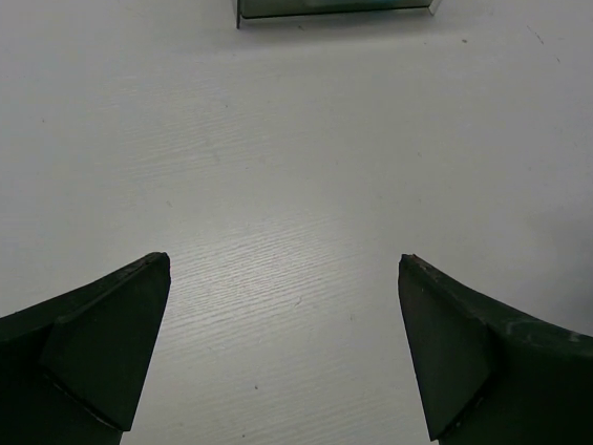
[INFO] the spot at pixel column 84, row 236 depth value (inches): 13.8
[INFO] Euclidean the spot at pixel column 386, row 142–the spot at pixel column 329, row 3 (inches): 7.2
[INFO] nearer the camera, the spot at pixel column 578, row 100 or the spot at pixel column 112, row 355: spot at pixel column 112, row 355
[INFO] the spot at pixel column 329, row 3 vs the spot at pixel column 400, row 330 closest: spot at pixel column 400, row 330
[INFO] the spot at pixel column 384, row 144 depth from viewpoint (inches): 16.9
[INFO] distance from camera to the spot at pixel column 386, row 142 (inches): 17.0
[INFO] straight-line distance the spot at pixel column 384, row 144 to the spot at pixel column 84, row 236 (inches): 11.8
